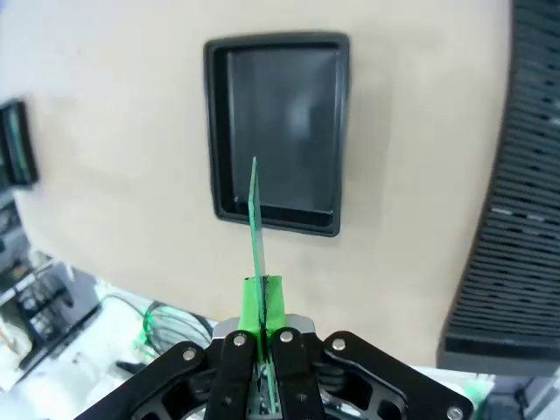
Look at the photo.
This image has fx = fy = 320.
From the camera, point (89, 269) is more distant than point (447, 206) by 26 cm.
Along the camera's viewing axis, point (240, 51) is 29 cm out.
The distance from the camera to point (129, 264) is 49 cm.
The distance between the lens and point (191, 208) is 39 cm.
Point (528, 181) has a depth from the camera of 23 cm.
